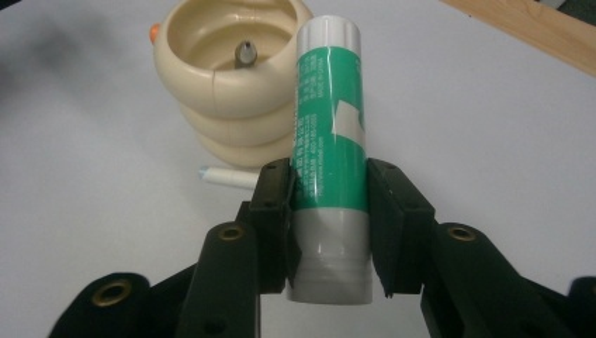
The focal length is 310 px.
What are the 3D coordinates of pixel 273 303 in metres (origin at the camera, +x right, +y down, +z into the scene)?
(-0.016, 0.089, 0.201)

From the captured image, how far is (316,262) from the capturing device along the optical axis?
84 mm

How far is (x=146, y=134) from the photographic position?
0.268m

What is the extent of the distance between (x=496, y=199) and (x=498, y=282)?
20.1 cm

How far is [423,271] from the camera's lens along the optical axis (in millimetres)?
74

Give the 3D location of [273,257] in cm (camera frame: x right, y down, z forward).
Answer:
(-0.6, 2.2, 7.8)

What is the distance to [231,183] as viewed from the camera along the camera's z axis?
234mm

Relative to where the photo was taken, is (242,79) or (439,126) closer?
(242,79)

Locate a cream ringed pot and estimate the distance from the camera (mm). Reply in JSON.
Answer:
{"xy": [235, 78], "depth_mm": 163}

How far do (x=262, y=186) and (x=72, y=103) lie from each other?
0.296m

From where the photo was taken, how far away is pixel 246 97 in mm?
168

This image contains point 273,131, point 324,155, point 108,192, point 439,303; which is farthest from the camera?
point 108,192

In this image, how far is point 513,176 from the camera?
231 mm

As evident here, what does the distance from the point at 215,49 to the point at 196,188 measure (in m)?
0.108

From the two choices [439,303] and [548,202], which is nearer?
[439,303]

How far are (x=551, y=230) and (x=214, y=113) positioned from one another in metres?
0.240

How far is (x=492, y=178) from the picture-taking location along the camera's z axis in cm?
23.1

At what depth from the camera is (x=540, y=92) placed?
26.4 centimetres
